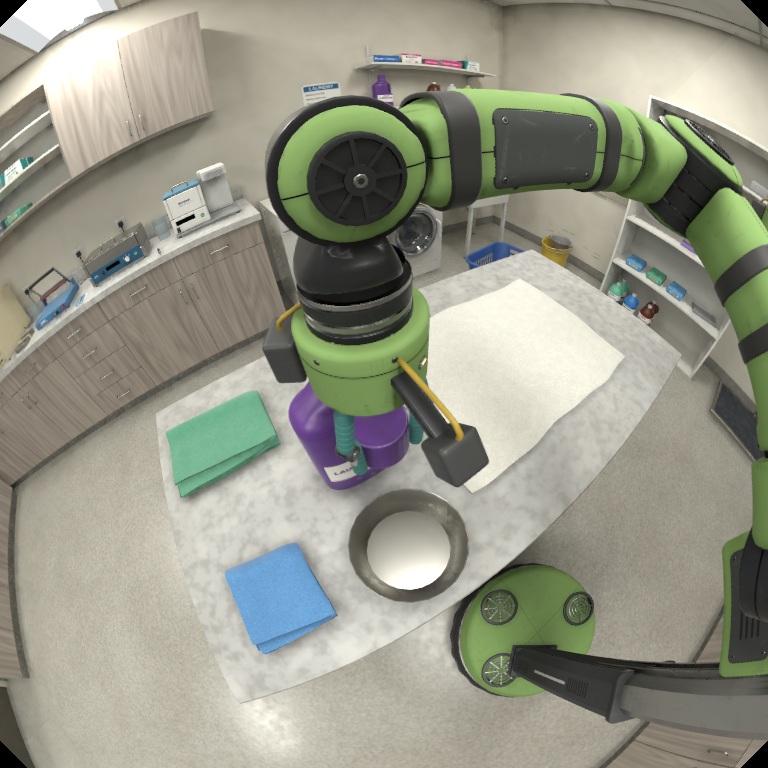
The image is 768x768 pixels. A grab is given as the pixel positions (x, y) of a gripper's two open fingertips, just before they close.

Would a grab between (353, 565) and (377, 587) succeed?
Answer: No

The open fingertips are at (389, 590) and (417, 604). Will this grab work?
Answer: No

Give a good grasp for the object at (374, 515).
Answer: [[422, 578], [425, 611]]

